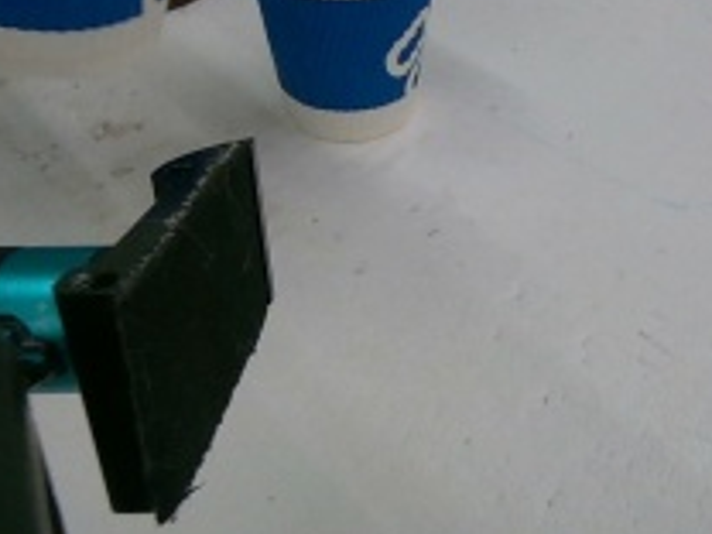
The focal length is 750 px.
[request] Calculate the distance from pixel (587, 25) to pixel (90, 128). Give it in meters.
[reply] 0.254m
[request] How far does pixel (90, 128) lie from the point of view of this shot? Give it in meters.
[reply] 0.333m
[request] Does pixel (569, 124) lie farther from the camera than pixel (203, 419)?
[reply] yes
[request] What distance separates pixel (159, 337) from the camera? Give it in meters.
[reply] 0.081m
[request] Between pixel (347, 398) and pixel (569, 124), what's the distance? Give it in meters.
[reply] 0.170m
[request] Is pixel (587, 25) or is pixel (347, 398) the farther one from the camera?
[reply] pixel (587, 25)
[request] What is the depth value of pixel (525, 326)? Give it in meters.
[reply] 0.241m
